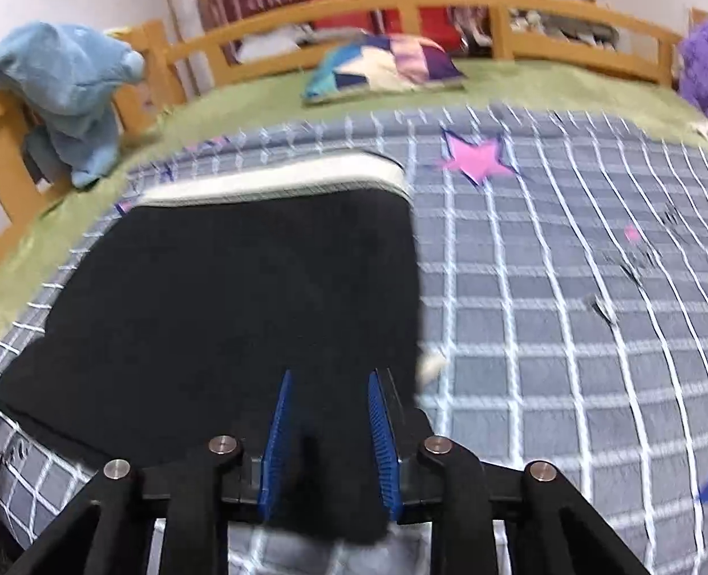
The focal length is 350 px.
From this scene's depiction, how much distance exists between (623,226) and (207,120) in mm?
958

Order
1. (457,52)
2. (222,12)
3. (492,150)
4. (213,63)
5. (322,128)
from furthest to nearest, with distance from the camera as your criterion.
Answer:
(222,12)
(457,52)
(213,63)
(322,128)
(492,150)

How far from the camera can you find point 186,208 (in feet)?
0.972

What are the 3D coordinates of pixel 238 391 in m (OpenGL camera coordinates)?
(-0.060, -0.055, -0.174)

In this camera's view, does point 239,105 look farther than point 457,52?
No

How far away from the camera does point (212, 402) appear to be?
0.560 feet

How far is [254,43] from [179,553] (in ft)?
7.441

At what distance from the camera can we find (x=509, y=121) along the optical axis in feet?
1.578

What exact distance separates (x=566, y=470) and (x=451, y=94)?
713mm

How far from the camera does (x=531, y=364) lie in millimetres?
202

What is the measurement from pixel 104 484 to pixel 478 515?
7.9 centimetres

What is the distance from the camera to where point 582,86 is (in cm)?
67.7

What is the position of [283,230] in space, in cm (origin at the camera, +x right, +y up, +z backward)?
(-5.0, 4.2, -25.0)

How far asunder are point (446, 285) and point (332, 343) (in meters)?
0.116

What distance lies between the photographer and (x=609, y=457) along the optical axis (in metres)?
0.145

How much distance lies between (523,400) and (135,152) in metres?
1.016

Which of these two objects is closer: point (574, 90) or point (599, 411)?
point (599, 411)

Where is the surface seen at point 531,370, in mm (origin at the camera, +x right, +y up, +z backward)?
(113, -52, -199)

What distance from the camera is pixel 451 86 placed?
2.175 feet

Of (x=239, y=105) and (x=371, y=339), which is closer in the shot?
(x=371, y=339)

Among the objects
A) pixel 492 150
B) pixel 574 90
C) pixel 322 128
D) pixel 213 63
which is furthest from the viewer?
pixel 213 63

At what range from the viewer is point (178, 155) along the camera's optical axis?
1.722 feet

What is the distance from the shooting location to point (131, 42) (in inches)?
32.04
